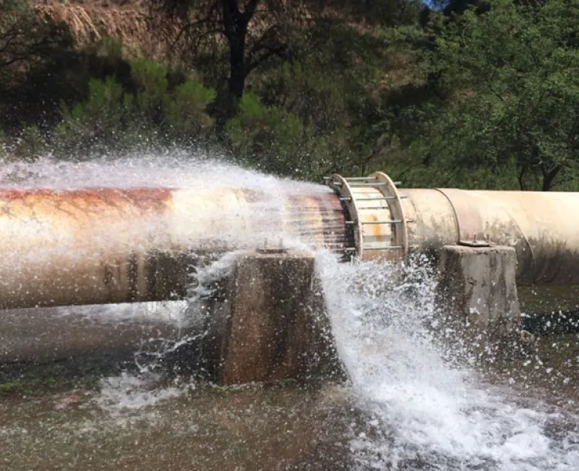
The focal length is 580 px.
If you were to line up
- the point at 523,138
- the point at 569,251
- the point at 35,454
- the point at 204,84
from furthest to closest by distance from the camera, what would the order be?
the point at 204,84 > the point at 523,138 > the point at 569,251 > the point at 35,454

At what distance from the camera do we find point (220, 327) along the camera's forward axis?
3535mm

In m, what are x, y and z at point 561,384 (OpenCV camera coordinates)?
(1.73, 0.95, 3.66)

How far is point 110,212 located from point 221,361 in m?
1.13

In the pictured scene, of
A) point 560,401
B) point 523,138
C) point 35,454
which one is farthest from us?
point 523,138

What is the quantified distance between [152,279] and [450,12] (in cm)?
1448

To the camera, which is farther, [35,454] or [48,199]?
[48,199]

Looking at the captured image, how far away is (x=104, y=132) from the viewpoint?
25.1 ft

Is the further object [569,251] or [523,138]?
[523,138]

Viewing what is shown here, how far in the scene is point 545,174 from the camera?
7887 millimetres

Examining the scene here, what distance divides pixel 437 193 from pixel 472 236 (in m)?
0.42

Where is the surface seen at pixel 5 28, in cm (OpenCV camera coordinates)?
(-504, -366, 1020)

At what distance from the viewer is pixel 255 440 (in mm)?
2873

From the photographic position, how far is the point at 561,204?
15.2 ft

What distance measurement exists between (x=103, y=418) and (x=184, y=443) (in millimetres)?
544

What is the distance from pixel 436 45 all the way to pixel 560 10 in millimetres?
3569

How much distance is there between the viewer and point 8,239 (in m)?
3.25

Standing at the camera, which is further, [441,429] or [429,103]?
[429,103]

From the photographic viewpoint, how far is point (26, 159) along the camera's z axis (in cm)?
704

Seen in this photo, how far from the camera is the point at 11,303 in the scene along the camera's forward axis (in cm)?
333

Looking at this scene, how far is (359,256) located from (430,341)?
78 centimetres

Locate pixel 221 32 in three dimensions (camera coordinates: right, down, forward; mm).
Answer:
(-1272, -3774, 10719)

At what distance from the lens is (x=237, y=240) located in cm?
368
